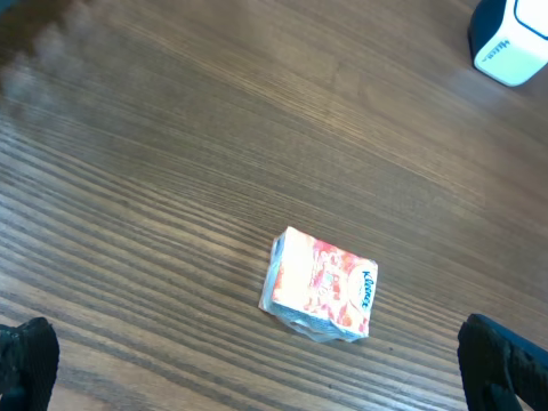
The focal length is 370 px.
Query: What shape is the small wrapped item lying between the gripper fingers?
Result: Rectangular block
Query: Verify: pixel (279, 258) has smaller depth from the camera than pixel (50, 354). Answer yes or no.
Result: No.
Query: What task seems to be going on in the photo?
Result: Picking up a small wrapped item
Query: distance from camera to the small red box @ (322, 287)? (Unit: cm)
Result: 23.9 cm.
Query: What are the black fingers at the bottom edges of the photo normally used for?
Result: They are used for gripping and picking up objects.
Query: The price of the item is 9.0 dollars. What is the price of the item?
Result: 9.0 dollars
